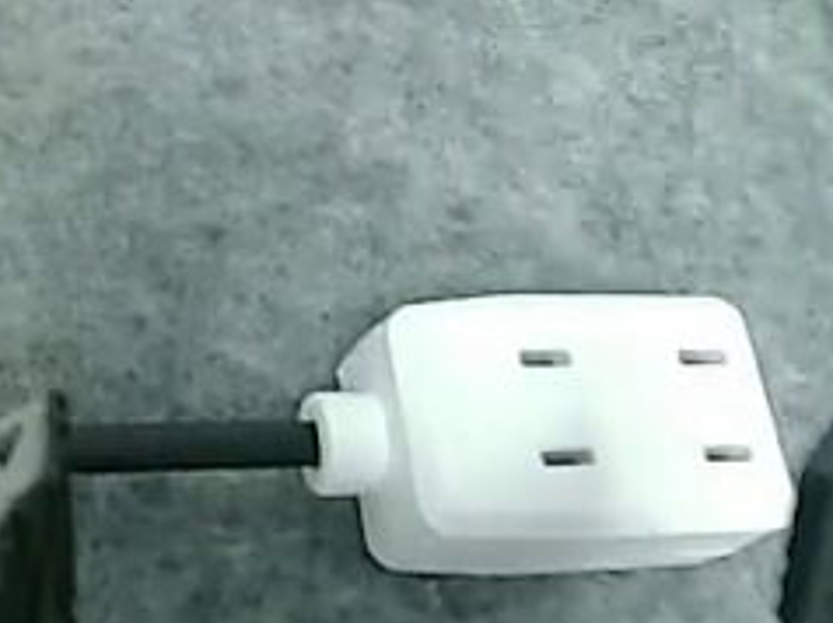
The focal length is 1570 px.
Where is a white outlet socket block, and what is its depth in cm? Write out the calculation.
Pixel: (530, 428)
Endpoints: (539, 294), (553, 570)
Size in pixels = √((553 - 539)² + (570 - 294)²) = 276 px
True size ≈ 3.1 cm
Depth = focal length · true size / size in pixels = 1570 · 3.1 / 276 = 17.6 cm
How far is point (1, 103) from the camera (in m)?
0.20
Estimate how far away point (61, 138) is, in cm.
19.8
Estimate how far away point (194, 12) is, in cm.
21.3
